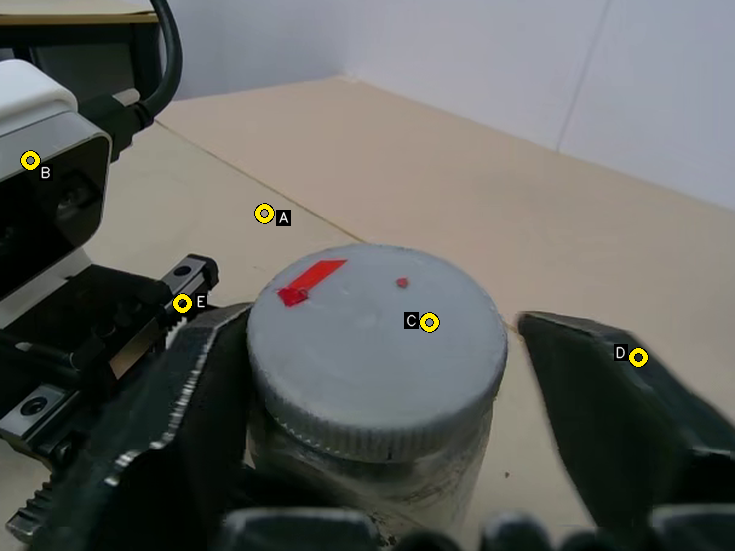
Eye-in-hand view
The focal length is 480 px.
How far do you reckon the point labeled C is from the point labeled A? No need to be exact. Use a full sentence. The point labeled C and the point labeled A are 0.36 meters apart.
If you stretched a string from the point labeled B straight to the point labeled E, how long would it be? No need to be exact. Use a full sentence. The vector from the point labeled B to the point labeled E has a length of 0.07 meters.
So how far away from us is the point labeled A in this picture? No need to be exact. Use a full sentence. From the look of it, the point labeled A is 0.43 meters from the camera.
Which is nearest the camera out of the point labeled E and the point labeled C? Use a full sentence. Depth-wise, of the point labeled E and the point labeled C, the nearer is the point labeled C.
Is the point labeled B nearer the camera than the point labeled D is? Nope
